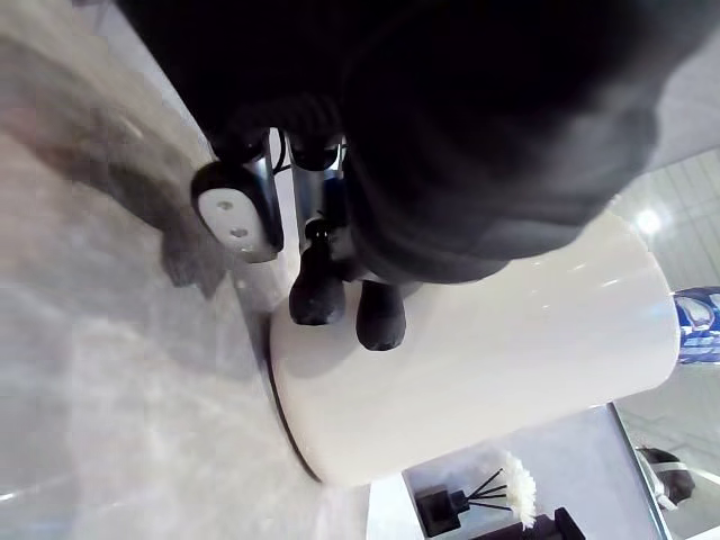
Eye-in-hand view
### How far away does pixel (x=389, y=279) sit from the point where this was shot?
About 90 millimetres

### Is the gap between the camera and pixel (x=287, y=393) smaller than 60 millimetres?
No

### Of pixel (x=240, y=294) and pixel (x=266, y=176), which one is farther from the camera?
Pixel (x=240, y=294)

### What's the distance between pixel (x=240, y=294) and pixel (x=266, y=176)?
About 52 millimetres

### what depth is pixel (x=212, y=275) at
About 113 millimetres

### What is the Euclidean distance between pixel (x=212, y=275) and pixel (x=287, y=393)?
About 49 millimetres

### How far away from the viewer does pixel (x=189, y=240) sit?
About 109 millimetres

